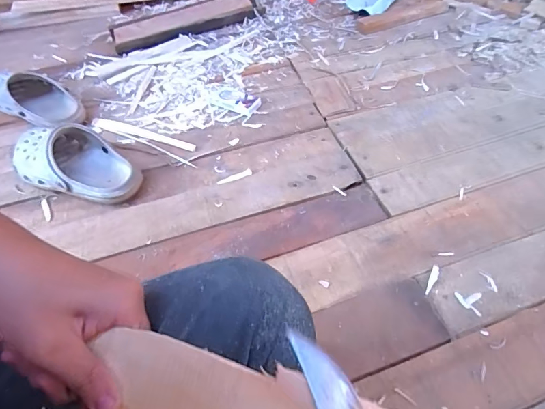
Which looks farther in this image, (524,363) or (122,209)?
(122,209)

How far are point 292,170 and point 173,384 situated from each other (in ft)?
1.610

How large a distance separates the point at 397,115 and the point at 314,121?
6.78 inches

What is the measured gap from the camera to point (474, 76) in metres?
0.844

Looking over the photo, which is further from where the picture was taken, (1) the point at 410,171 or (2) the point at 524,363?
(1) the point at 410,171

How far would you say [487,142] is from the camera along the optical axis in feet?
2.302

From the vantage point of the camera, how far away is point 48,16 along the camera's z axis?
1.177 meters

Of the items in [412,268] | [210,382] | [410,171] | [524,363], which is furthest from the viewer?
[410,171]

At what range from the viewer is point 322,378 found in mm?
229

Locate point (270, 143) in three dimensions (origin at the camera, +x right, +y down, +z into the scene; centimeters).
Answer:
(-0.3, -12.0, 76.5)

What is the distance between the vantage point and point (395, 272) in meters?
0.545

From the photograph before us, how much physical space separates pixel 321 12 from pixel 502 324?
0.975 m

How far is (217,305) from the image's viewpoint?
273 millimetres

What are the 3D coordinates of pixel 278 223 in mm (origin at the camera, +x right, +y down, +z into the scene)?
(11, 29, 639)

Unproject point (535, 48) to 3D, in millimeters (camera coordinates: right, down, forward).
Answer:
(640, -381, 881)

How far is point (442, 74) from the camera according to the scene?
868 millimetres

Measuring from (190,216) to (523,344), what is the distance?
0.497 meters

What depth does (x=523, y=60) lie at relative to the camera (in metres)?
0.860

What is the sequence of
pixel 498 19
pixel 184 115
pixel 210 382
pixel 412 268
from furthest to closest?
pixel 498 19
pixel 184 115
pixel 412 268
pixel 210 382

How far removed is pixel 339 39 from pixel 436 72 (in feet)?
0.906

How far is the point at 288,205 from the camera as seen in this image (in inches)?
25.76

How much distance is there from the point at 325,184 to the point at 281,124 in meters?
0.182

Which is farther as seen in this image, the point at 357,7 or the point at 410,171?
the point at 357,7
